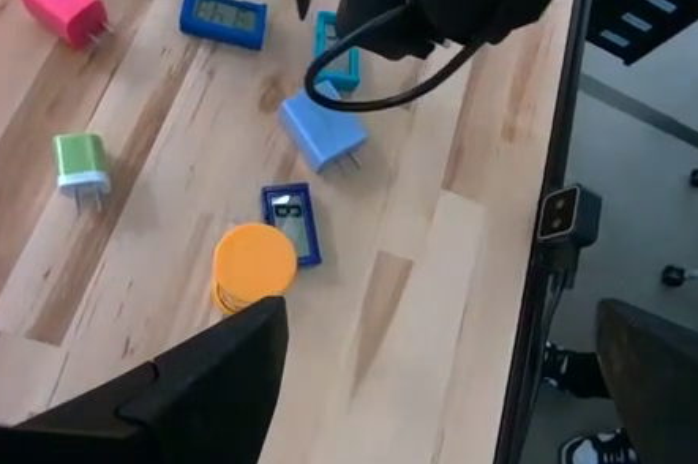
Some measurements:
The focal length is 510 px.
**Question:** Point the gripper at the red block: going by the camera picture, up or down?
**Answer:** up

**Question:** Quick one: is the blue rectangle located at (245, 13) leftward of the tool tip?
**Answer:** yes

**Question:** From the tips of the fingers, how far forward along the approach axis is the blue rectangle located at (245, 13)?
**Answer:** about 34.3 cm

